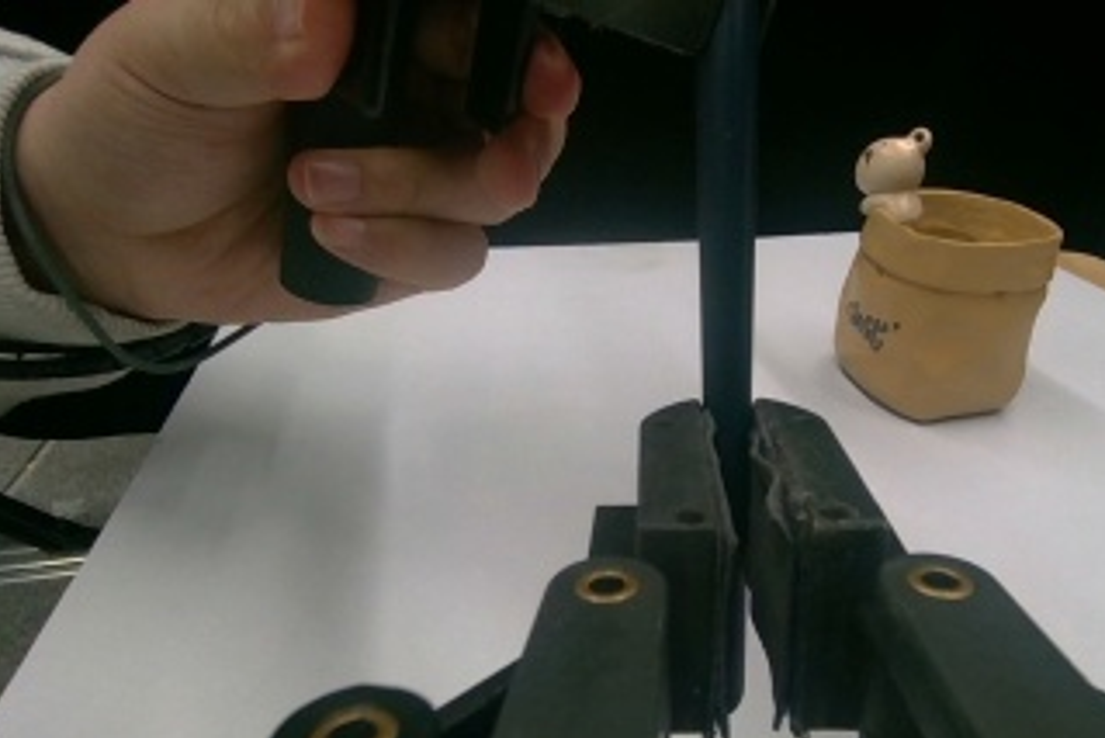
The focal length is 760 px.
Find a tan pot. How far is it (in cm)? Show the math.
Position in the image: (950, 275)
Endpoints: (846, 278), (1029, 329)
Size in the image = sqrt((1029 - 846)^2 + (329 - 278)^2) = 190 px
Actual size: about 7.4 cm
Distance from the camera = focal length * actual size / size in the image = 760 * 7.4 / 190 = 29.6 cm
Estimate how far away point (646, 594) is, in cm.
6.7
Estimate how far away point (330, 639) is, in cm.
19.8
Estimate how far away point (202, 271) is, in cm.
20.5
